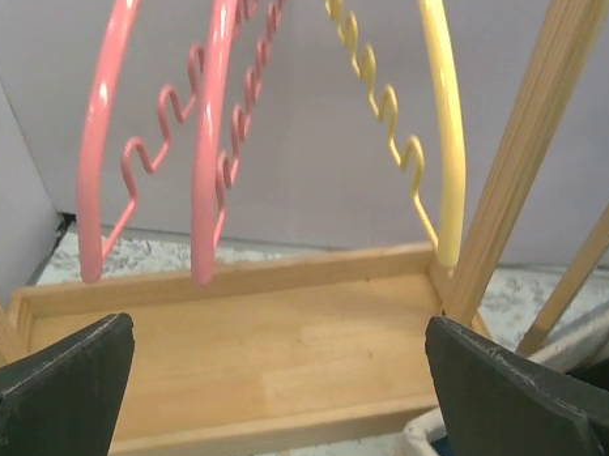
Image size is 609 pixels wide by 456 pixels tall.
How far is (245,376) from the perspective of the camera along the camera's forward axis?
1.967 ft

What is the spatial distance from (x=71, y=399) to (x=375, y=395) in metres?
0.53

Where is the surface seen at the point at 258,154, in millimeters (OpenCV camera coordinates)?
(-64, -99, 707)

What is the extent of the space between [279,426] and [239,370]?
0.12m

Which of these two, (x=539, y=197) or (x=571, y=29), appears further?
(x=539, y=197)

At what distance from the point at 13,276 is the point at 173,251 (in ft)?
0.75

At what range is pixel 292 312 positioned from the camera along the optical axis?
672 millimetres

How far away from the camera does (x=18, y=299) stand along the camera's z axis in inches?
23.92

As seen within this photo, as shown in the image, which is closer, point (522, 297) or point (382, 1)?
point (382, 1)

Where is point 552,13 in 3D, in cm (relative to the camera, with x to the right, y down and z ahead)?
(19.2, -16.6, 41.5)

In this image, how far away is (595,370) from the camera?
472mm

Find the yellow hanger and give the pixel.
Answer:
(447, 128)

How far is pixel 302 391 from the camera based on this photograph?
0.59 m

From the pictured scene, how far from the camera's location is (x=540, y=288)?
739 millimetres

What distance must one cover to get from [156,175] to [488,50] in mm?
460

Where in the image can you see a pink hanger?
[208, 144]

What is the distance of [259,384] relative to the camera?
1.945 ft

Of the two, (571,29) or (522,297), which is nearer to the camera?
(571,29)

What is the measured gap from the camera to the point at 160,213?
78.6 centimetres
